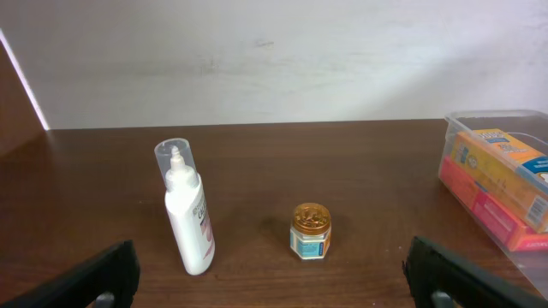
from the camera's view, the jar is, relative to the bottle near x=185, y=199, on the right.
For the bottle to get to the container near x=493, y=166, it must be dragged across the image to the right.
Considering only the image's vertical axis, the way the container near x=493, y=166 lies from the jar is up.
